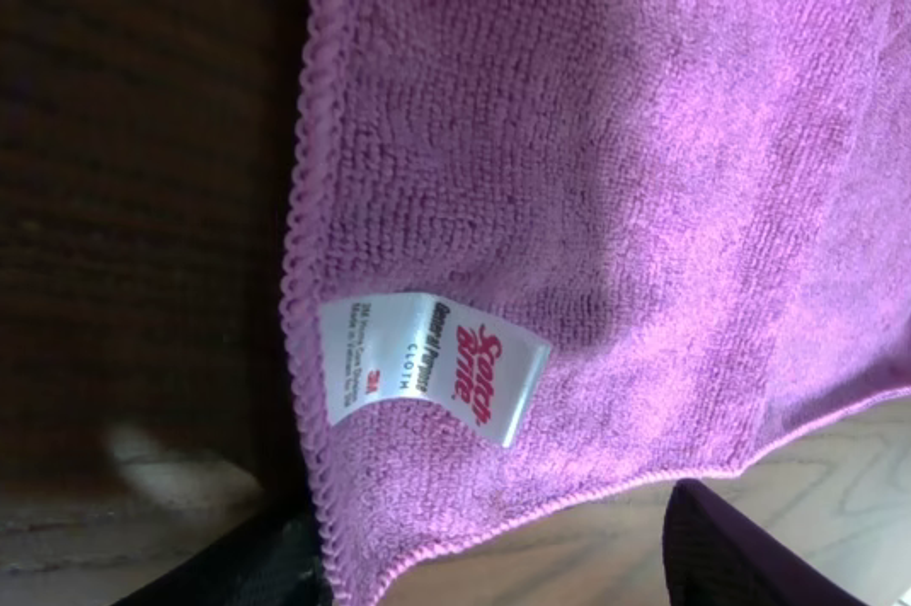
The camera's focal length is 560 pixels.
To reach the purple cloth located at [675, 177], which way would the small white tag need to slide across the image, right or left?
right
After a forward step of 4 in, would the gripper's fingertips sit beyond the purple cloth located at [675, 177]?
yes
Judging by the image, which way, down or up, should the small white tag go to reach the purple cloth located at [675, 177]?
up
